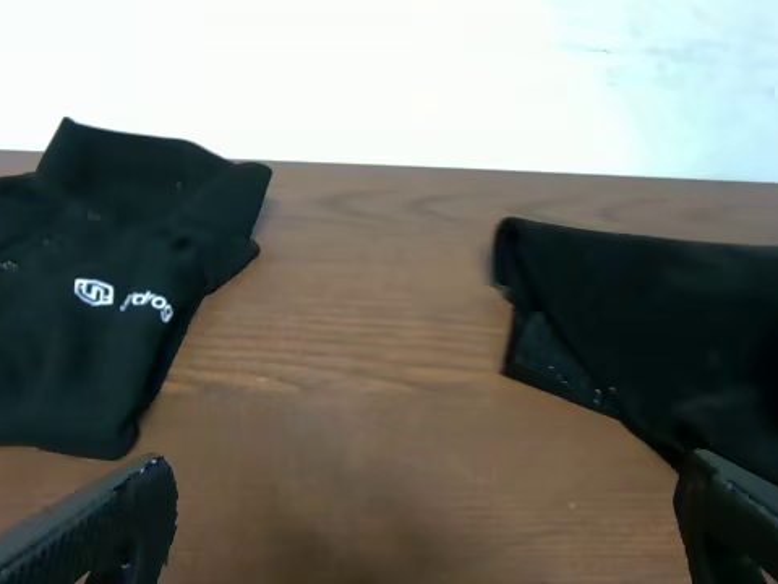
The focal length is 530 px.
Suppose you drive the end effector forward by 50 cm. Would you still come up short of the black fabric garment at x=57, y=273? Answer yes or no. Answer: no
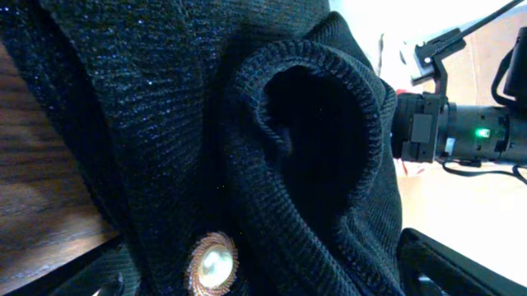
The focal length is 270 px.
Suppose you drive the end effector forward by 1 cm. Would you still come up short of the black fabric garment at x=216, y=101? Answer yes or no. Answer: yes
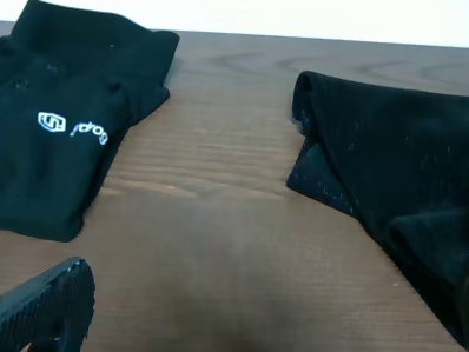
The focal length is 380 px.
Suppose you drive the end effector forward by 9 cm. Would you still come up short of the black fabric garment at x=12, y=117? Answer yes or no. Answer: yes
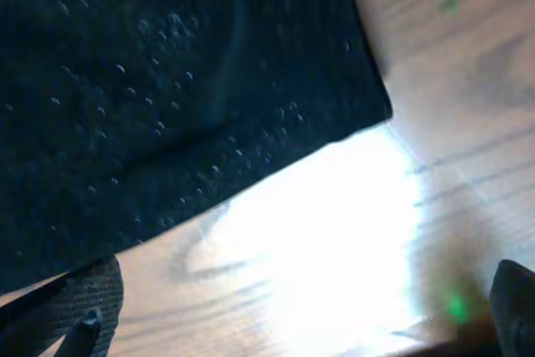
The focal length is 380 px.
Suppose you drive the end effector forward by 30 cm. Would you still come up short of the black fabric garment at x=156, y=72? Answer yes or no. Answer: no
